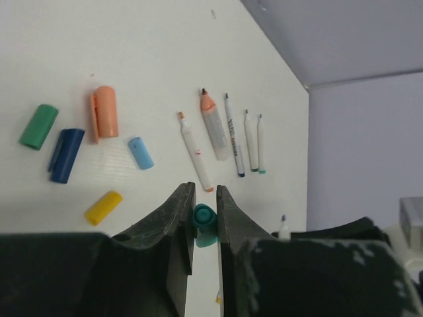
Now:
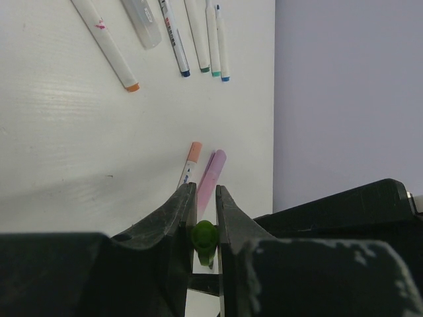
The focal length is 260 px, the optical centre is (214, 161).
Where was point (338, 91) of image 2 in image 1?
[368, 183]
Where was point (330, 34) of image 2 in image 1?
[358, 134]
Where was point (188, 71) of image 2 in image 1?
[244, 173]
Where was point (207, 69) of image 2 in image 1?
[257, 169]
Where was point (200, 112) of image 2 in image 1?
[249, 203]
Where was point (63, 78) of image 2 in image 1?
[174, 187]
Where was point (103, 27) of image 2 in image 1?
[199, 153]
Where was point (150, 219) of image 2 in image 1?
on the gripper
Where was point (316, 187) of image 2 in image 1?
hidden
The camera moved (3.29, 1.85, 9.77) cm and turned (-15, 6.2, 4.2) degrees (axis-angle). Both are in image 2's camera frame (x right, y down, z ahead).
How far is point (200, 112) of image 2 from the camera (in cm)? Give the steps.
Match in image 1: (249, 203)
Lens distortion: small
Corrected for the turn = (249, 203) rotated by (15, -6.2, -4.2) degrees = (221, 133)
Parallax in x = 221 - 200 = 21 px
Pixels from centre = 221 - 214 = 7 px
Depth = (focal length * move right - pixels from centre * move ahead) / parallax = (260 * 3.29 - 7 * 9.77) / 21 = (855.4 - 68.39) / 21 = 787.01 / 21 = 37.5 cm
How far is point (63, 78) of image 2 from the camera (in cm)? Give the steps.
Match in image 1: (174, 187)
Lens distortion: small
Corrected for the turn = (174, 187) rotated by (15, -6.2, -4.2) degrees = (144, 122)
Parallax in x = 144 - 63 = 81 px
Pixels from centre = 144 - 214 = -70 px
Depth = (focal length * move right - pixels from centre * move ahead) / parallax = (260 * 3.29 - (-70) * 9.77) / 81 = (855.4 - (-683.9)) / 81 = 1539.3 / 81 = 19.0 cm
